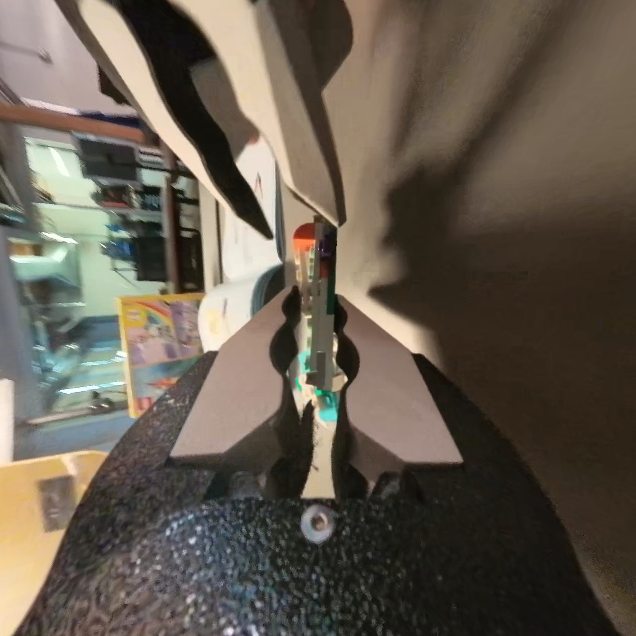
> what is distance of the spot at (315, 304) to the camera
Roughly 123 mm
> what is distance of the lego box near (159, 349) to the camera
Roughly 452 mm
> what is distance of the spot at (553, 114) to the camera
Roughly 78 mm
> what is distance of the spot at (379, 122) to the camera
Roughly 133 mm
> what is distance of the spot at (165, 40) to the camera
Roughly 104 mm
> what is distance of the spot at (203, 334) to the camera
Roughly 357 mm
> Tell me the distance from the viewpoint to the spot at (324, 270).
Roughly 124 mm
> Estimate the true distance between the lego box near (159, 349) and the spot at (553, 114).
Roughly 502 mm
